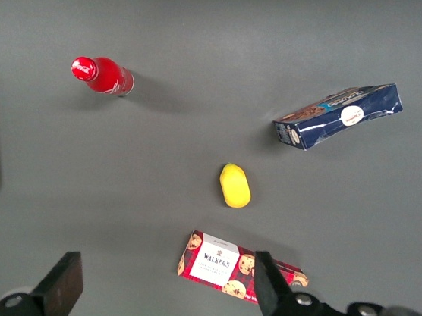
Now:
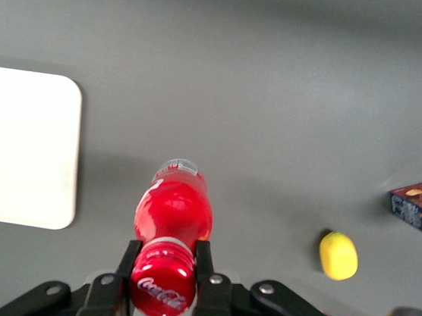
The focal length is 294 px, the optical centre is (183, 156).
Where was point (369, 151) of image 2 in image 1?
[247, 87]
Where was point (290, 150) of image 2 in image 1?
[176, 95]
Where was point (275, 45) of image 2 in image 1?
[145, 4]
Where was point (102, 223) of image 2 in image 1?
[23, 186]
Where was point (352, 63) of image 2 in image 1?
[215, 10]
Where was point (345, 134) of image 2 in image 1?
[223, 74]
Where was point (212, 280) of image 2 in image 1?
on the gripper
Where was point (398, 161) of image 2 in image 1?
[274, 92]
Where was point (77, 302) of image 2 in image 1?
on the gripper
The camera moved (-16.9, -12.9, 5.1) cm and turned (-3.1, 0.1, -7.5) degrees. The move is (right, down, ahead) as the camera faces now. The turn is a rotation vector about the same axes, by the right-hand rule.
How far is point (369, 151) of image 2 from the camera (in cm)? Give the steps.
Match in image 1: (247, 87)
Lens distortion: small
Corrected for the turn = (247, 87) rotated by (3.1, -0.1, 7.5) degrees = (257, 79)
Disparity in x = 257 - 369 = -112 px
Pixels from centre = 257 - 183 = 74 px
Depth = (focal length * move right - pixels from centre * move ahead) / disparity = (294 * (-16.9) - 74 * 5.1) / (-112) = (-4968.6 - 377.4) / (-112) = -5346 / (-112) = 47.7 cm
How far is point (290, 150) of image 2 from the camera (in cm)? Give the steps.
Match in image 1: (176, 95)
Lens distortion: small
Corrected for the turn = (176, 95) rotated by (3.1, -0.1, 7.5) degrees = (185, 78)
Disparity in x = 185 - 290 = -105 px
Pixels from centre = 185 - 183 = 2 px
Depth = (focal length * move right - pixels from centre * move ahead) / disparity = (294 * (-16.9) - 2 * 5.1) / (-105) = (-4968.6 - 10.2) / (-105) = -4978.8 / (-105) = 47.4 cm
